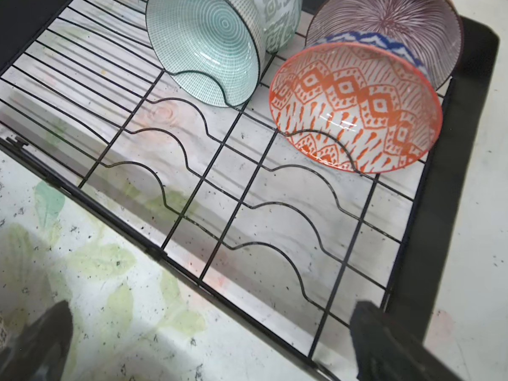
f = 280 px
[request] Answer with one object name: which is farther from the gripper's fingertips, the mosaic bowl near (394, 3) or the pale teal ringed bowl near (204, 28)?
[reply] The mosaic bowl
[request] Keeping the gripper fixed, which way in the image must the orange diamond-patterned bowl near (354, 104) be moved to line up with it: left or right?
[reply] Left
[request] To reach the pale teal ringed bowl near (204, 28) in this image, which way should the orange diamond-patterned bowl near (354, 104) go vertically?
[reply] Up
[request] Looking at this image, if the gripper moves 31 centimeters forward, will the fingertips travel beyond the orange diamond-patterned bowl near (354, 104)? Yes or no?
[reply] Yes
